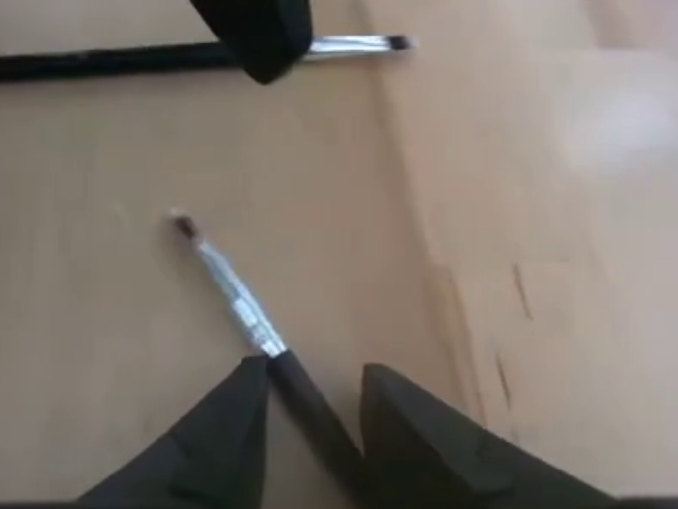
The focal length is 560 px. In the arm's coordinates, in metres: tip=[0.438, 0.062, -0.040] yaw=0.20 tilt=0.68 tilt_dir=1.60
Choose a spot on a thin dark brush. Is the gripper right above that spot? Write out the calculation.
Thin dark brush: at (242, 304)
Where the gripper would land: (314, 389)
Offset right in the image ≈ -0.015 m
Offset up in the image ≈ 0.018 m
Image right, in the arm's axes = (cos(yaw), sin(yaw)) = (cos(0.20), sin(0.20)) = (0.980, 0.199)
Image up, in the arm's axes = (-sin(yaw), cos(yaw)) = (-0.199, 0.980)
Move = offset right × image right + offset up × image up = -0.015 × (0.980, 0.199) + 0.018 × (-0.199, 0.980) = (-0.018, 0.015) m
Target = tip + move = (0.438, 0.062) + (-0.018, 0.015) = (0.420, 0.077) m
Distance to move = √((-0.018)² + 0.015²) = 0.023 m
Lined up (within 0.02 m)? 0.023 ≥ 0.02, so no
